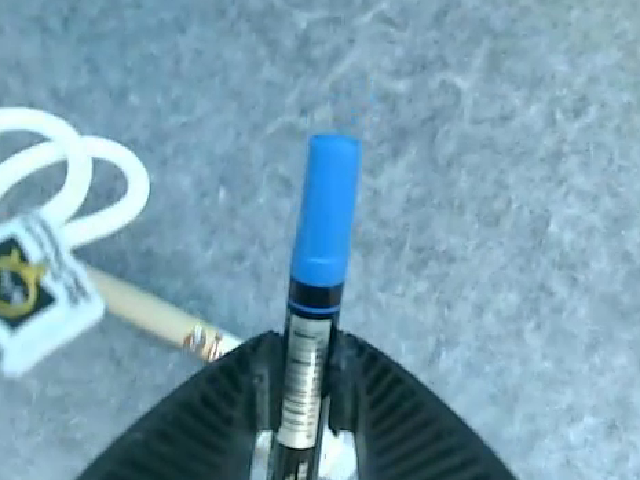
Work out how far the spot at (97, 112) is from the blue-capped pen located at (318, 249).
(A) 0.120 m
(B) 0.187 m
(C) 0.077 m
(A)
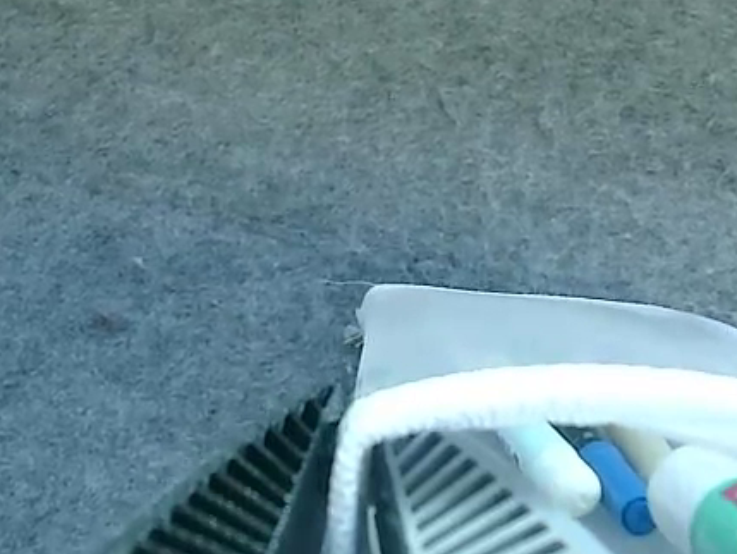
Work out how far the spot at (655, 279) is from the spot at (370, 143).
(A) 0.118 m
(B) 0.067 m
(A)
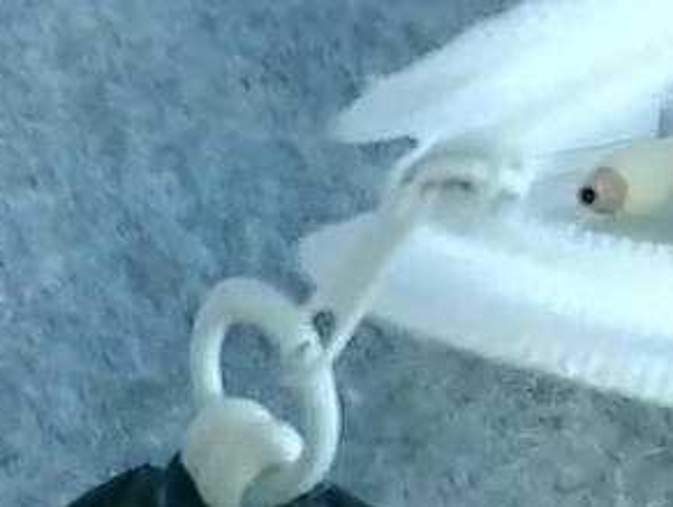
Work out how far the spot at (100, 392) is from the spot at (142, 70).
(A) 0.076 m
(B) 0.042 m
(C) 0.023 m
(A)
